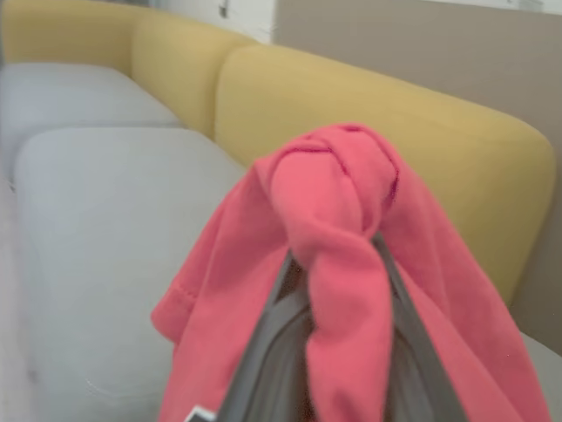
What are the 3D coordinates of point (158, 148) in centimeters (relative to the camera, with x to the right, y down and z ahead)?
(-35.4, -18.2, 129.2)

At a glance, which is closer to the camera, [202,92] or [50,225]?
[50,225]

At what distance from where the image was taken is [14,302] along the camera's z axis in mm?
1173

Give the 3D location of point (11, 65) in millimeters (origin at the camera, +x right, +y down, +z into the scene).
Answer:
(-1286, -699, 2168)

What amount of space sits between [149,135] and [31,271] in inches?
26.34

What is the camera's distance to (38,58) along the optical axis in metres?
2.38

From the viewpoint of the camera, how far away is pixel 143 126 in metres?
1.54

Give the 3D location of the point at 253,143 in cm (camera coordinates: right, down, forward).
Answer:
(-8.5, -21.4, 136.5)

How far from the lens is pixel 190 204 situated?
96.9 centimetres

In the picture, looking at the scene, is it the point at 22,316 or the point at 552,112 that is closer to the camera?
the point at 552,112

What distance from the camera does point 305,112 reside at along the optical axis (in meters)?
1.10

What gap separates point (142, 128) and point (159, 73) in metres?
0.72

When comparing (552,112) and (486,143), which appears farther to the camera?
(552,112)

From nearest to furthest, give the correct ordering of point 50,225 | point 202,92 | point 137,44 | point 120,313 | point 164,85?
1. point 120,313
2. point 50,225
3. point 202,92
4. point 164,85
5. point 137,44

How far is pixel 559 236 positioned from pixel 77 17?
2.50 meters

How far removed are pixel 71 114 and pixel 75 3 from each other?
1.23 metres

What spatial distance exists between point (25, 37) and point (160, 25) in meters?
0.77

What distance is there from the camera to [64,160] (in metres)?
1.14

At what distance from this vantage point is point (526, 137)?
2.463ft

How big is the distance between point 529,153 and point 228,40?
1219mm

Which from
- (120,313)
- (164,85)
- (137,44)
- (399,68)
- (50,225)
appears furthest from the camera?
(137,44)

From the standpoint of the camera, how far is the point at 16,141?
144.6 cm

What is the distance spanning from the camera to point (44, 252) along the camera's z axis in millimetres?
826
